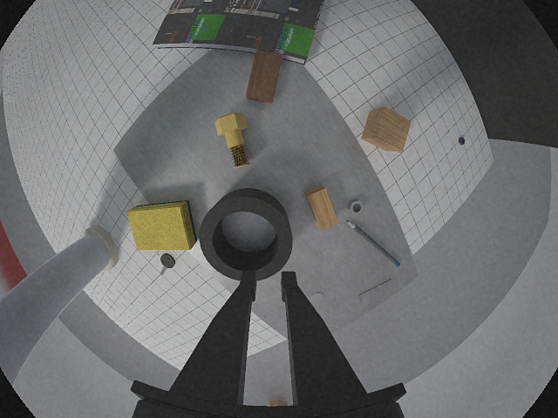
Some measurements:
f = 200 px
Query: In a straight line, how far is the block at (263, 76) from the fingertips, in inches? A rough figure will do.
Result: 8 in away.
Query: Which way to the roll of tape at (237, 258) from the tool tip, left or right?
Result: Left!
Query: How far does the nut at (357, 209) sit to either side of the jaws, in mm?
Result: Approximately 120 mm to the right.
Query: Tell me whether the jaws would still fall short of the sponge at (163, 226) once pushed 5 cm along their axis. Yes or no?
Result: Yes.
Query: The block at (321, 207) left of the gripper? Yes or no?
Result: No.
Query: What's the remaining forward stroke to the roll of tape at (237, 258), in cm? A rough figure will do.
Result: Close to 11 cm.
